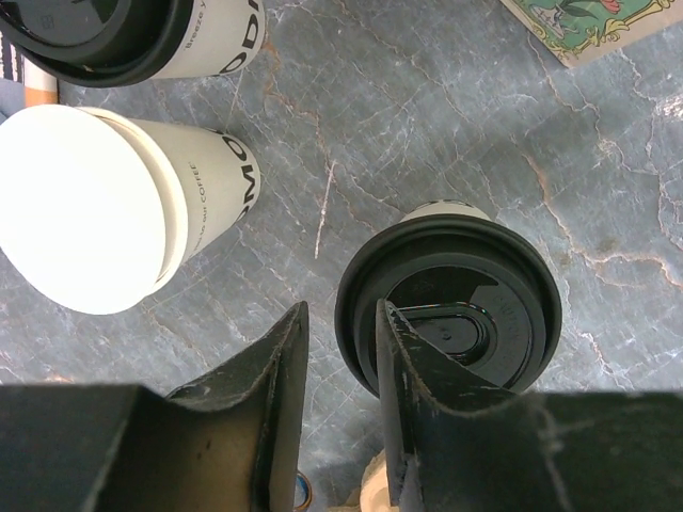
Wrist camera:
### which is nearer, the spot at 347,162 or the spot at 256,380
the spot at 256,380

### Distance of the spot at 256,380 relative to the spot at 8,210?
174 millimeters

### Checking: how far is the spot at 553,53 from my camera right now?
226 millimeters

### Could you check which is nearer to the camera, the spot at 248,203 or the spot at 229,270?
the spot at 248,203

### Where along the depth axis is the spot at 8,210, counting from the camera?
184 millimeters

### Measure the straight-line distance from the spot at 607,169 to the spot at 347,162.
153 millimeters

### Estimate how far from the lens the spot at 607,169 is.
238 millimeters

